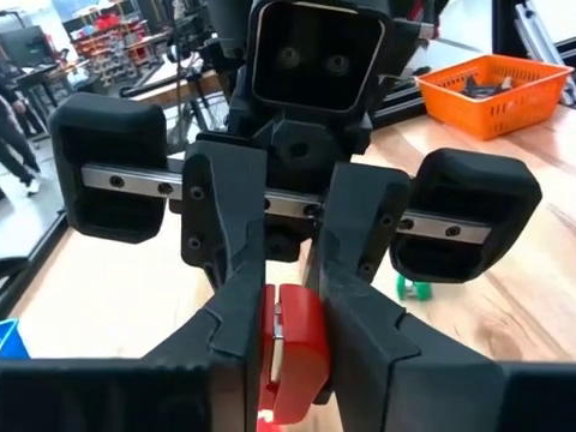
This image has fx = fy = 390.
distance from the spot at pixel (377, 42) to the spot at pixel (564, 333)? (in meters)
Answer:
0.232
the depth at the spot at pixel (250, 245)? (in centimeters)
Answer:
12.3
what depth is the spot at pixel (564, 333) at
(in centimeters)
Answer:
26.1
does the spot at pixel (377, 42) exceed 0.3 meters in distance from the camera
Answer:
No.
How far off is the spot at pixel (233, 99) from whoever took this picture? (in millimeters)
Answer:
165
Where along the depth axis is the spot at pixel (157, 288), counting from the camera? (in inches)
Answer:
16.2
